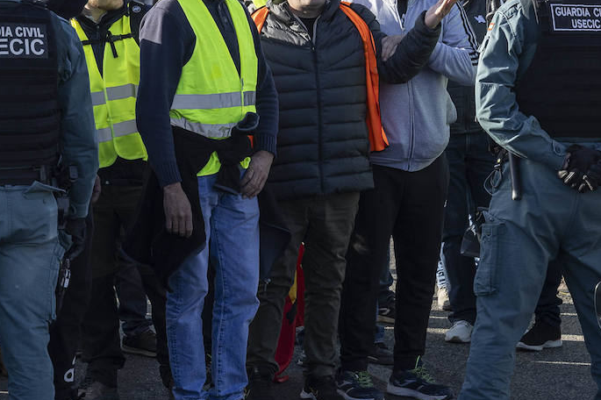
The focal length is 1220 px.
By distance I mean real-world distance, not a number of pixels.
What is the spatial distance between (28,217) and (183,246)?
103cm

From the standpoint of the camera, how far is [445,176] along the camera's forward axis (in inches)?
245

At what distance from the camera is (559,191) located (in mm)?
4701

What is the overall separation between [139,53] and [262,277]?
1184 millimetres

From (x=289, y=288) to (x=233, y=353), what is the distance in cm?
61

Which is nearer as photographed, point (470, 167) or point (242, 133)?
point (242, 133)

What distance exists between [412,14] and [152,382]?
2352 mm

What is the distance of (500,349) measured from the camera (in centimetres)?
472

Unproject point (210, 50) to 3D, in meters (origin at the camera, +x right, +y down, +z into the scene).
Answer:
(-0.40, -0.66, 5.38)

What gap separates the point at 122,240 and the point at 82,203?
3.76 ft

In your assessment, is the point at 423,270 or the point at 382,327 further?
the point at 382,327

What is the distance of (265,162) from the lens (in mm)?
5512

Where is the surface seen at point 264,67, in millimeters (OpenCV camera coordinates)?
(-165, -608, 5605)

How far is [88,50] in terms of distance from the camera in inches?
237

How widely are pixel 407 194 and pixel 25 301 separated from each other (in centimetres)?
230

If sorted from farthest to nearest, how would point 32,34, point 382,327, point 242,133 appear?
point 382,327, point 242,133, point 32,34

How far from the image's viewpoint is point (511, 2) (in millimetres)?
4845

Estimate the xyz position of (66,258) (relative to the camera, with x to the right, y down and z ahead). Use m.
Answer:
(-0.89, 0.22, 4.71)

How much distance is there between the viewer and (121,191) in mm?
6120

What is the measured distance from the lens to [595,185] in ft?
15.2

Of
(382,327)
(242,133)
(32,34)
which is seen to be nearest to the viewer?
(32,34)

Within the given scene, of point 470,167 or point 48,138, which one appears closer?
point 48,138

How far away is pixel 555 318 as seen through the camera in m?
7.02
